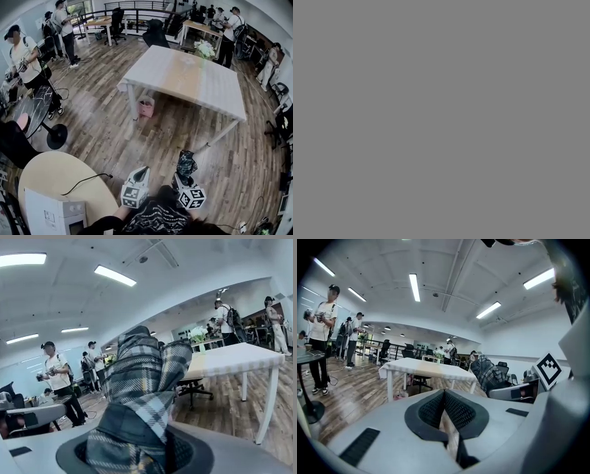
Find out if the surface at 178,289 is farther than 1 m from the camera
Write 1 for yes and 0 for no.

1

depth from camera for the surface at 82,302

~3.64 m

If I'm looking through this camera, how far away is the surface at 207,389?

~1.81 m

I want to know how far the surface at 224,370 is from the camera.

~0.59 m

How far away from the viewer does the surface at 58,340 sit?

~3.81 m

What's the range from the camera to the surface at 153,306?

~3.82 m

